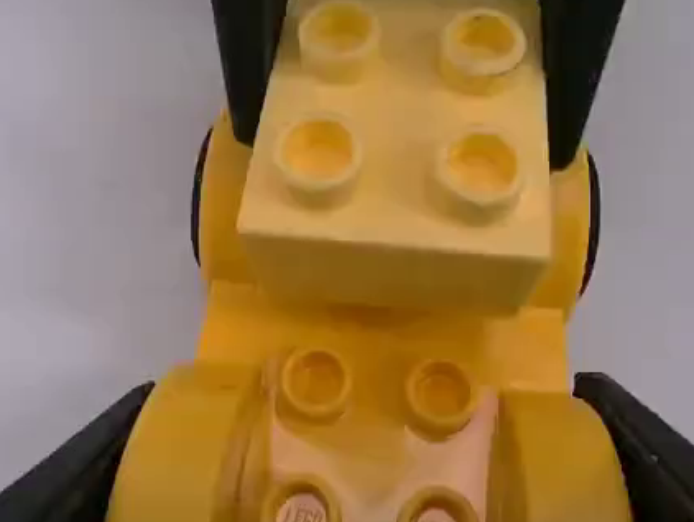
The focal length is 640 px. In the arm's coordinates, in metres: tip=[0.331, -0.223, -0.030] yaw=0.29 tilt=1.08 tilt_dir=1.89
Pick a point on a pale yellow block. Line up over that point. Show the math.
Pale yellow block: pixel (393, 226)
Spot straight below the gripper: (369, 414)
Error right in the image ≈ 0.005 m
Error up in the image ≈ 0.010 m
Image right, in the arm's axes = (cos(yaw), sin(yaw)) = (cos(0.29), sin(0.29)) = (0.958, 0.286)
Image up, in the arm's axes = (-sin(yaw), cos(yaw)) = (-0.286, 0.958)
Move = error right × image right + error up × image up = 0.005 × (0.958, 0.286) + 0.010 × (-0.286, 0.958) = (0.002, 0.011) m
Target = tip + move = (0.331, -0.223) + (0.002, 0.011) = (0.333, -0.212) m
Length of the move = √(0.002² + 0.011²) = 0.011 m
Lined up already (within 0.02 m)? 0.011 < 0.02, so yes
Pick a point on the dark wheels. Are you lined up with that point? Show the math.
Dark wheels: pixel (594, 228)
Spot straight below the gripper: (369, 414)
Error right in the image ≈ 0.036 m
Error up in the image ≈ 0.026 m
Image right, in the arm's axes = (cos(yaw), sin(yaw)) = (cos(0.29), sin(0.29)) = (0.958, 0.286)
Image up, in the arm's axes = (-sin(yaw), cos(yaw)) = (-0.286, 0.958)
Move = error right × image right + error up × image up = 0.036 × (0.958, 0.286) + 0.026 × (-0.286, 0.958) = (0.027, 0.035) m
Target = tip + move = (0.331, -0.223) + (0.027, 0.035) = (0.358, -0.188) m
Length of the move = √(0.027² + 0.035²) = 0.044 m
Lined up (within 0.02 m)? 0.044 ≥ 0.02, so no
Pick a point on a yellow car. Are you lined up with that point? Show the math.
Yellow car: pixel (382, 336)
Spot straight below the gripper: (369, 414)
Error right in the image ≈ 0.002 m
Error up in the image ≈ 0.008 m
Image right, in the arm's axes = (cos(yaw), sin(yaw)) = (cos(0.29), sin(0.29)) = (0.958, 0.286)
Image up, in the arm's axes = (-sin(yaw), cos(yaw)) = (-0.286, 0.958)
Move = error right × image right + error up × image up = 0.002 × (0.958, 0.286) + 0.008 × (-0.286, 0.958) = (0.000, 0.008) m
Target = tip + move = (0.331, -0.223) + (0.000, 0.008) = (0.331, -0.215) m
Length of the move = √(0.000² + 0.008²) = 0.008 m
Lined up (within 0.02 m)? 0.008 < 0.02, so yes
